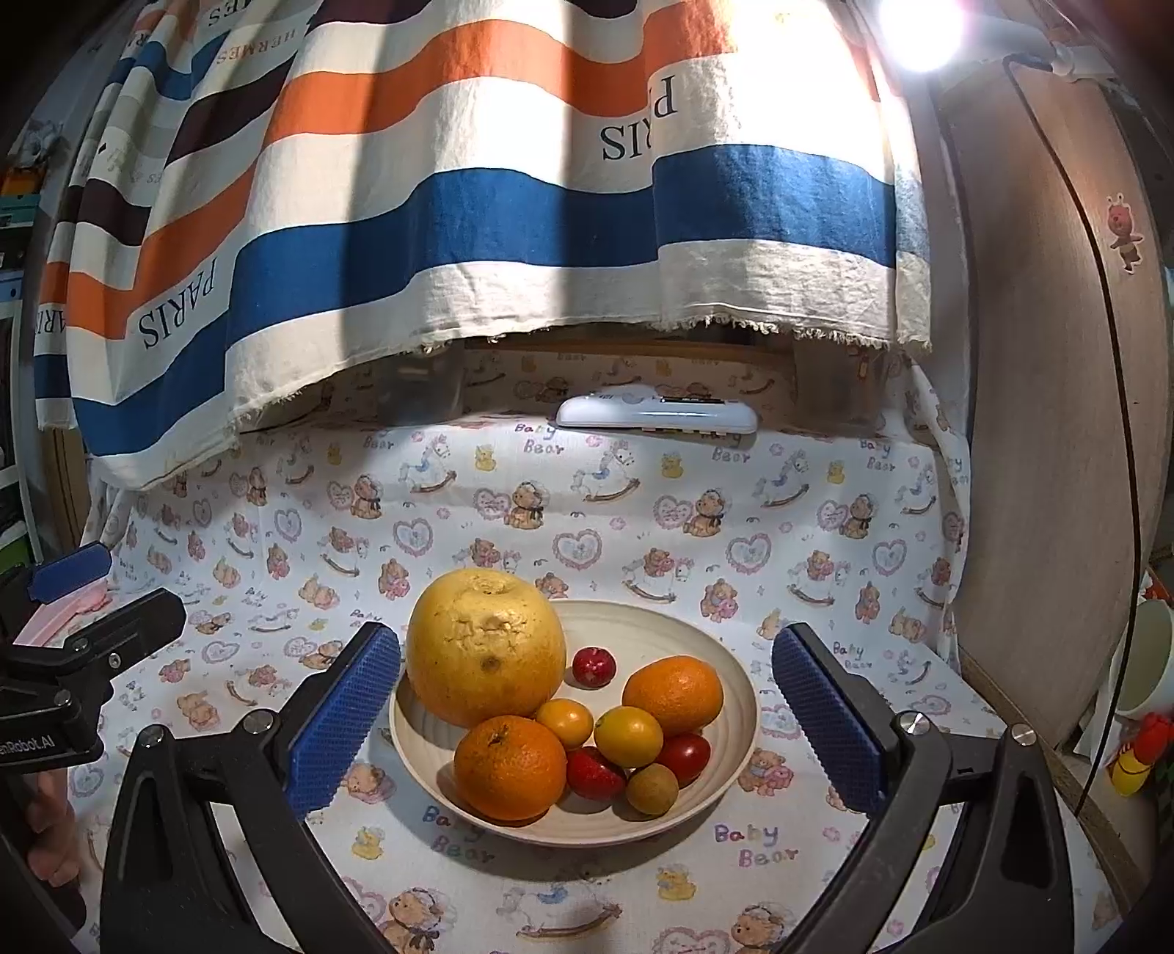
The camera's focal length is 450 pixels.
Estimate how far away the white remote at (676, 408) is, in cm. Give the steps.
Real size: about 13.4 cm
Edges: (562, 403), (754, 412)
Size in pixels = sqrt((754 - 562)^2 + (412 - 403)^2) = 192 px
Distance from the camera = focal length * real size / size in pixels = 450 * 13.4 / 192 = 31.4 cm
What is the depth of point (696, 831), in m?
0.16
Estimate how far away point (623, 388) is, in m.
0.40
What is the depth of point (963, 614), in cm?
26.8
